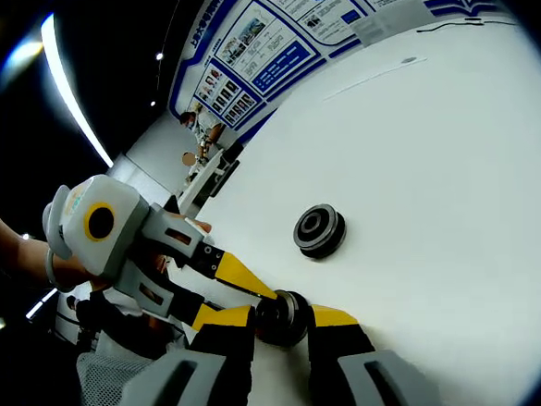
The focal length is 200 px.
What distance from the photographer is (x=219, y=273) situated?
0.126m

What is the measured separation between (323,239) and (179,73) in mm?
3877

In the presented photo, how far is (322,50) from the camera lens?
5.242ft

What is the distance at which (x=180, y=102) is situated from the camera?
11.314 ft

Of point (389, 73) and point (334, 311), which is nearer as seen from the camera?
point (334, 311)

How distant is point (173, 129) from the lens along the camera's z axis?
13.528 ft

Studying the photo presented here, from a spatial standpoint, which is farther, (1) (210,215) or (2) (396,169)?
(1) (210,215)

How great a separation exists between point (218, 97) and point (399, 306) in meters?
3.564

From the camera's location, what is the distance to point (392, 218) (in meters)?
0.118

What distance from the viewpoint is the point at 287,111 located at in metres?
0.676

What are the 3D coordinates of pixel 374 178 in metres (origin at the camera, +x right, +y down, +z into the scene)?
(0.092, -0.023, 0.156)

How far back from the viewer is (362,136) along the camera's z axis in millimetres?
210

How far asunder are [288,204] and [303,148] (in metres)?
0.130

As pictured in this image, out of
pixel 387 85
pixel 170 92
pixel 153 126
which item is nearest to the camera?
pixel 387 85

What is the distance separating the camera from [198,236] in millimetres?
141

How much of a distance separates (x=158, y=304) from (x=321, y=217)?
14.2 cm

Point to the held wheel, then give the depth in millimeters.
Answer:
(280, 309), 117 millimeters

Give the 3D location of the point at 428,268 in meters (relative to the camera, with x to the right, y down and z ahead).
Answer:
(0.088, 0.035, 0.078)
